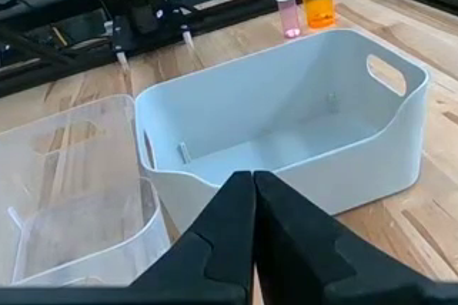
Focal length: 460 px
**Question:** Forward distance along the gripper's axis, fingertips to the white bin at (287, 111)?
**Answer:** 300 millimeters

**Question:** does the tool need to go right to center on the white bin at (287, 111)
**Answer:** yes

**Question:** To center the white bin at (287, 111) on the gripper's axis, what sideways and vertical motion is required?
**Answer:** right: 55 millimeters / down: 93 millimeters

